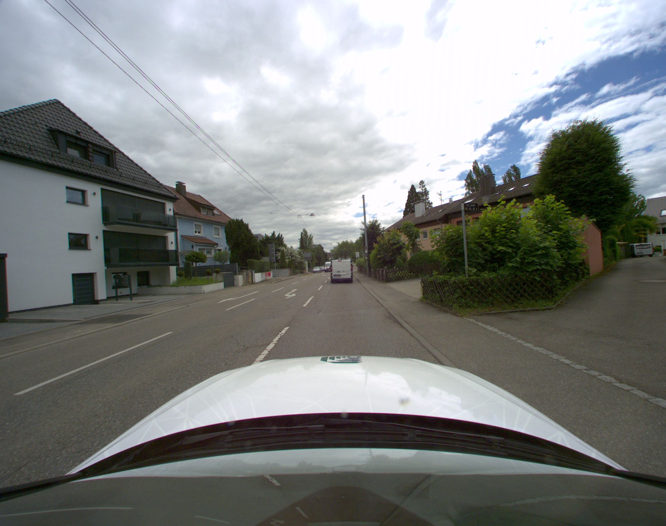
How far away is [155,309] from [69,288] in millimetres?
7737

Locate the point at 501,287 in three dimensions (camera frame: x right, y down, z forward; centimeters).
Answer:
(444, 68, 675)

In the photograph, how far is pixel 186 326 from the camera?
6.81 meters

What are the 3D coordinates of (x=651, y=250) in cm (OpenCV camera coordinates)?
(4197, -152, 3332)

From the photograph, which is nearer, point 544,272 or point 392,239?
point 544,272

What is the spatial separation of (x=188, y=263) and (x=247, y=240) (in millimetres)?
7934

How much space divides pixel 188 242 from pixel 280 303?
71.4 feet

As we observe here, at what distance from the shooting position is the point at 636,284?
817cm

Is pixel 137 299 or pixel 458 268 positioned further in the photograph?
pixel 137 299

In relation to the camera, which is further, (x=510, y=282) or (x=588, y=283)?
(x=588, y=283)

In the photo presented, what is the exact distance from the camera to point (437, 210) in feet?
110

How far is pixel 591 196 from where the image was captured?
16.3 m

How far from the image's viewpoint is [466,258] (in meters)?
7.48

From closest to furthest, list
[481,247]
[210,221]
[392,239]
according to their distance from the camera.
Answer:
[481,247]
[392,239]
[210,221]

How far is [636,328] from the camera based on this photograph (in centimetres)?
433

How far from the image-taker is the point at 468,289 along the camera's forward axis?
679 centimetres

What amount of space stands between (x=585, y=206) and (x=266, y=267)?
2873 cm

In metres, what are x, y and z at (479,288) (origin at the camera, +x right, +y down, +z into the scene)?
(3.83, 0.72, 6.72)

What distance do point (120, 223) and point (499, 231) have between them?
20.2 metres

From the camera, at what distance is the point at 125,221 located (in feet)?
51.8

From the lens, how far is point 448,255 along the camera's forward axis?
311 inches

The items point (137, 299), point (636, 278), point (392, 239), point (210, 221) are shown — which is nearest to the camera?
point (636, 278)

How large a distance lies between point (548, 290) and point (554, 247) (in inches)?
104
